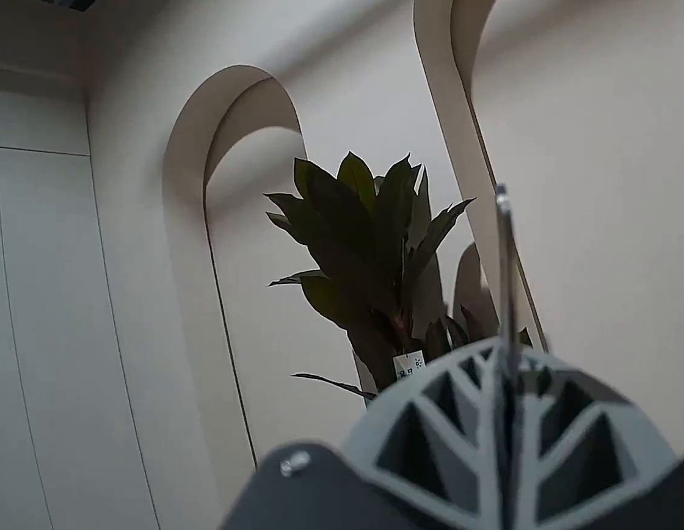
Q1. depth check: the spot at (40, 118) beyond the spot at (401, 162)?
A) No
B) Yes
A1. B

